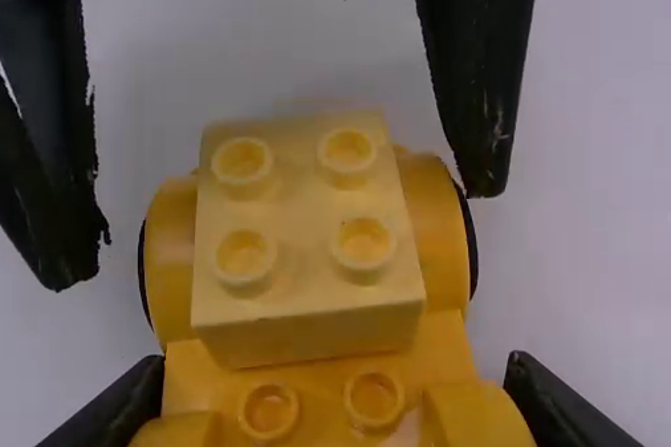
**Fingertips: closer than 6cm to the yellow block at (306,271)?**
Yes.

